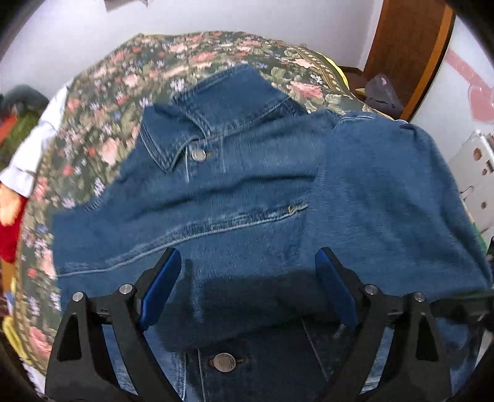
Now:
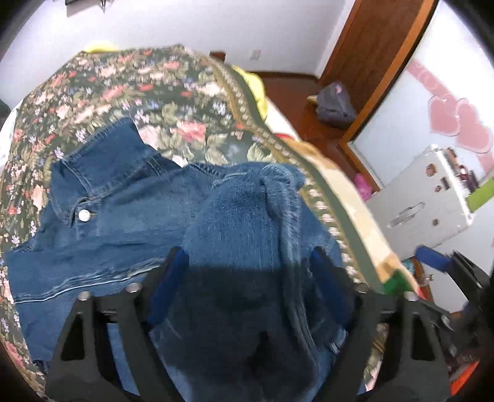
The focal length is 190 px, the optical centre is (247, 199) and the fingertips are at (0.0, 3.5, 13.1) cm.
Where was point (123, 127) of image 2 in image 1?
[248, 71]
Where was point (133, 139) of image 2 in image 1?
[261, 82]
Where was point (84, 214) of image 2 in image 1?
[199, 153]
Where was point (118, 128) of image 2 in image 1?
[242, 71]
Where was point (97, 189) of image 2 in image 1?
[219, 126]
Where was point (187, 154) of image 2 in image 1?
[310, 106]
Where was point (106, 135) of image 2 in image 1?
[231, 75]
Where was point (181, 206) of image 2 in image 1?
[325, 145]
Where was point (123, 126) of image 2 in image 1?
[246, 70]
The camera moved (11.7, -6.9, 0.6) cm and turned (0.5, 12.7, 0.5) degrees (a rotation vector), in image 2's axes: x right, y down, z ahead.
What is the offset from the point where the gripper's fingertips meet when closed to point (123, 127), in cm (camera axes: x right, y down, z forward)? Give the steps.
Same point in image 1: (248, 71)
Lens distortion: too large to triangulate
Depth ≈ 19.7 cm
Right of the camera ≈ -16.2 cm
Down from the camera ≈ -9.4 cm
From the fingertips = (right, down, depth) - fingertips = (-16.2, -9.4, 19.7) - (0.0, 3.5, 13.1) = (-16.2, -12.9, 6.6) cm
Between the fingers? no
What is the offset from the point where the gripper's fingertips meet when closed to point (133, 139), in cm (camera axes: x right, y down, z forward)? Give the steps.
Same point in image 1: (261, 82)
Lens distortion: too large to triangulate
Depth ≈ 20.3 cm
Right of the camera ≈ -14.6 cm
Down from the camera ≈ -7.7 cm
From the fingertips = (right, down, depth) - fingertips = (-14.6, -7.7, 20.3) - (0.0, 3.5, 13.1) = (-14.6, -11.2, 7.2) cm
Between the fingers? no
